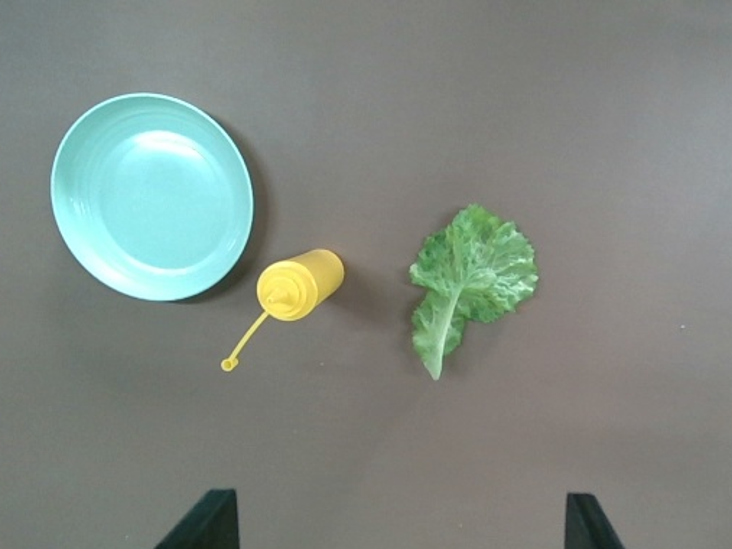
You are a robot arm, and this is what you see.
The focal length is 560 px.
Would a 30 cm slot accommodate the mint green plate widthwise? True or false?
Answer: True
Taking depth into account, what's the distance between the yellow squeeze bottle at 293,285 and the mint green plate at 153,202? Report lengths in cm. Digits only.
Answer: 23.9
